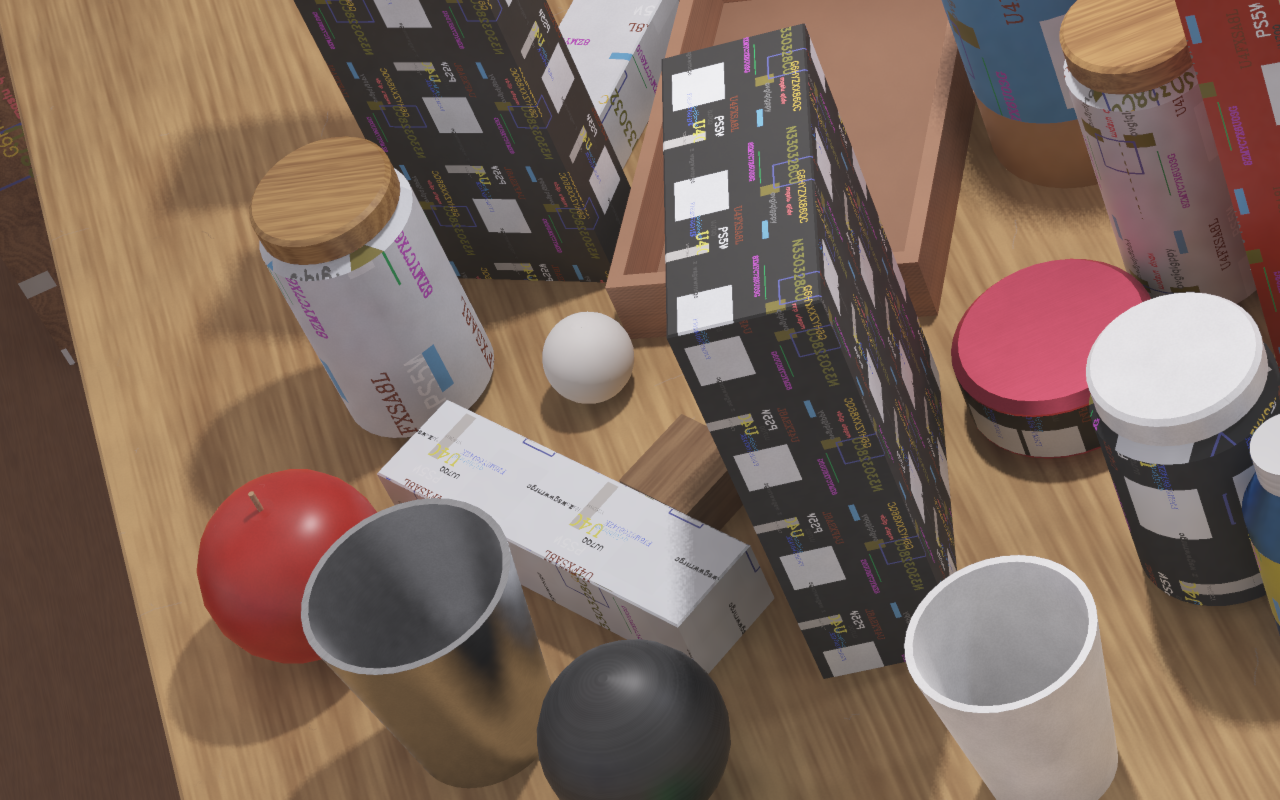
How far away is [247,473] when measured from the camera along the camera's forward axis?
5.197 ft

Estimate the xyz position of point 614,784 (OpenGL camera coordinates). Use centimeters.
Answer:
(-1.0, -14.4, -132.9)

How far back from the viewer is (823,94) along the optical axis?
1.355m

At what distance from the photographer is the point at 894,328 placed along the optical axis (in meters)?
1.397

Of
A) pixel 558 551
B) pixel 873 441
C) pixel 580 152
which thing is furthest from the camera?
pixel 580 152

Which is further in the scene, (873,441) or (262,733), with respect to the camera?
(262,733)

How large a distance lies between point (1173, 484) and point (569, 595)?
0.900 ft

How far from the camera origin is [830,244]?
129.2 cm

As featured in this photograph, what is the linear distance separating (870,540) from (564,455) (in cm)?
22.6

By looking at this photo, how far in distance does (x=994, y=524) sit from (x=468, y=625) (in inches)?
8.53

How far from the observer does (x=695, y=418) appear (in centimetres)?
151.8

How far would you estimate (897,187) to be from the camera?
1.569 m

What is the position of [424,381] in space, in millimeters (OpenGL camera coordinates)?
(-93, 8, -1536)

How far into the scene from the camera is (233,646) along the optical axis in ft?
4.972

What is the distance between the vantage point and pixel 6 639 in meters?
2.622

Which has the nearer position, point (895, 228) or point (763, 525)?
point (763, 525)

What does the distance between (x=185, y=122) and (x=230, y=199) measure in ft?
0.235
